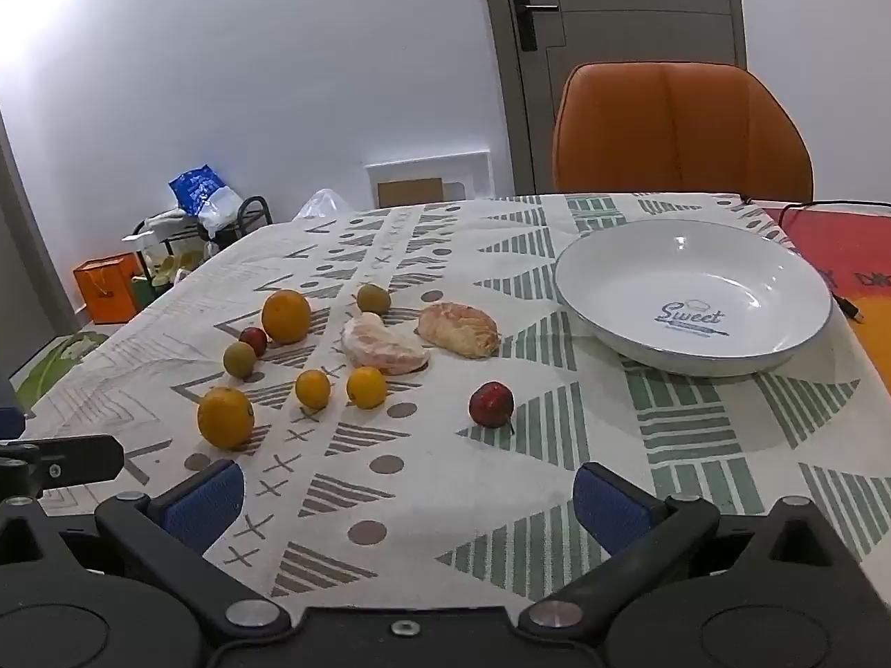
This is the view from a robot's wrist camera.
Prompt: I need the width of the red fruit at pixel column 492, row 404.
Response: 1.0 inches

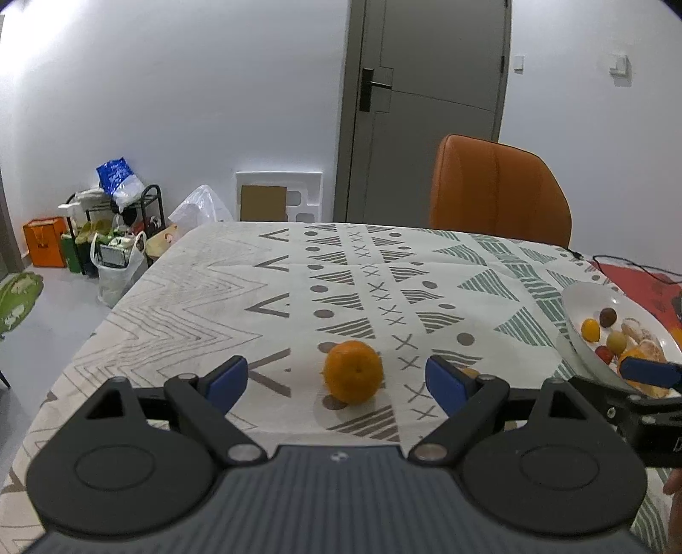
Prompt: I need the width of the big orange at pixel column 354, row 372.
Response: 1.6 inches

